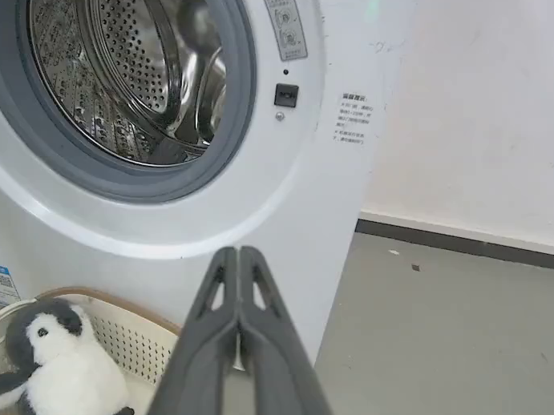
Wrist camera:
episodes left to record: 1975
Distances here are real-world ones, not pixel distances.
[request] How distant is the spot at (x=476, y=6) from the spot at (x=314, y=212)?
[reply] approx. 22.9 in
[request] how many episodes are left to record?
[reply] There are 1975 episodes left to record.
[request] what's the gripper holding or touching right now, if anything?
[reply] holding nothing
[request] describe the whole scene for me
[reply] A white front-loading washer with its metal drum exposed fills the upper left, next to a pale wall and a grey floor. A black and white plush penguin sits in a light-coloured basket at the lower left. The dark gripper reaches in from the bottom of the frame.
[request] How far off is the plush penguin @ (x=63, y=376) from whoever took this picture?
[reply] approx. 18.2 in
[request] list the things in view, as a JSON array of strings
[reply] ["washing machine", "plush penguin", "basket", "gripper", "wall", "floor"]
